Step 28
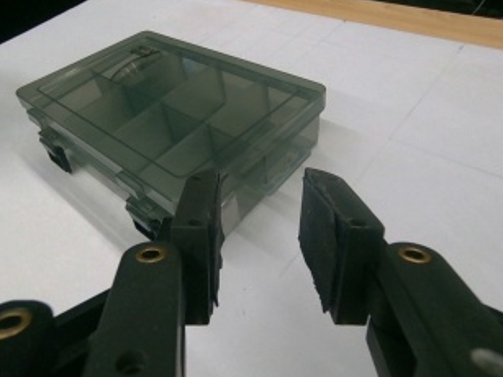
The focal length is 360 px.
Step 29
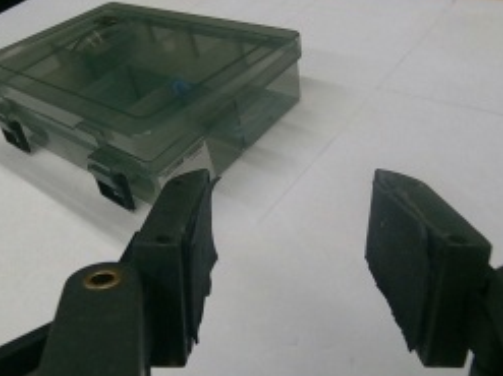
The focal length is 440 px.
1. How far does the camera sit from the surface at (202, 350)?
The range from the camera to the surface at (202, 350) is 0.184 metres.
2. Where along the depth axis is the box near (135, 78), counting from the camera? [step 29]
The box near (135, 78) lies at roughly 0.292 metres from the camera.
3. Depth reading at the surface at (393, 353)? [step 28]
The distance between the camera and the surface at (393, 353) comes out to 0.067 metres.
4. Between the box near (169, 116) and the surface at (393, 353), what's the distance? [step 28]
The vector from the box near (169, 116) to the surface at (393, 353) has a length of 0.212 metres.
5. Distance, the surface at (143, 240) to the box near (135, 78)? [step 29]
The distance from the surface at (143, 240) to the box near (135, 78) is 0.238 metres.
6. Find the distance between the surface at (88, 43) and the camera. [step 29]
The estimated depth of the surface at (88, 43) from the camera is 0.329 metres.
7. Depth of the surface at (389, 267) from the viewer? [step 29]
The depth of the surface at (389, 267) is 0.092 metres.
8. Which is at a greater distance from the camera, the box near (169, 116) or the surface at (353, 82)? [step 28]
Measured from the camera, the farther of the box near (169, 116) and the surface at (353, 82) is the surface at (353, 82).
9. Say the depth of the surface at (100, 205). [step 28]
Seen from the camera, the surface at (100, 205) lies at a depth of 0.251 metres.
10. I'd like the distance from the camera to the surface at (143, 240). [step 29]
In camera coordinates, the surface at (143, 240) has a depth of 0.075 metres.
